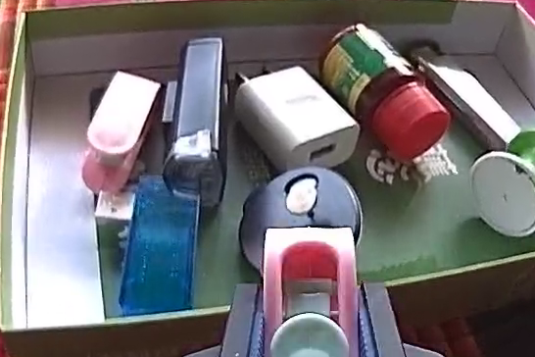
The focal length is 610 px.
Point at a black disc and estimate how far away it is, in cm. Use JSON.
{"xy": [302, 211], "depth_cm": 19.2}
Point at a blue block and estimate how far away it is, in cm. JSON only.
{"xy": [158, 254], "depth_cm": 17.9}
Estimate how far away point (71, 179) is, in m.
0.211
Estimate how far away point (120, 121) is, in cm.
20.6
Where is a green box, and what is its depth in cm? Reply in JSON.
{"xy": [111, 351], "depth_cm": 14.8}
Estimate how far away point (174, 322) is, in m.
0.145
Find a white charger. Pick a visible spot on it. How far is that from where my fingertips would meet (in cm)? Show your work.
Where the fingertips would meet: at (302, 304), depth ≈ 13.1 cm
White charger: at (294, 117), depth ≈ 22.5 cm
Ahead = object depth - fingertip depth = 22.5 - 13.1 = 9.4 cm
Right of the fingertips ≈ -0.3 cm
Down from the fingertips ≈ -4.6 cm
Total distance = √(ahead² + right² + down²) = √(9.4² + (-0.3)² + (-4.6)²) = 10.5 cm
